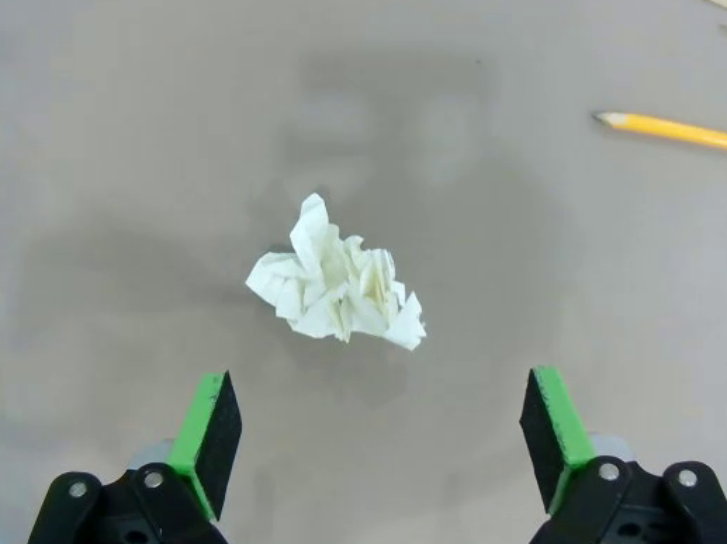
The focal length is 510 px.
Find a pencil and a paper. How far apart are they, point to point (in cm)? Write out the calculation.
Pencil: at (618, 120), depth: about 20.8 cm
Paper: at (333, 288), depth: about 18.8 cm
Gap across the image: about 14.1 cm
Depth gap = 20.8 - 18.8 = 2.0 cm
Distance = sqrt(gap across the image^2 + depth gap^2) = sqrt(14.1^2 + 2.0^2) = 14.2 cm
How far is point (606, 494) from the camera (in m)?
0.083
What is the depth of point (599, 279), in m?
0.222
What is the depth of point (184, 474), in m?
0.093
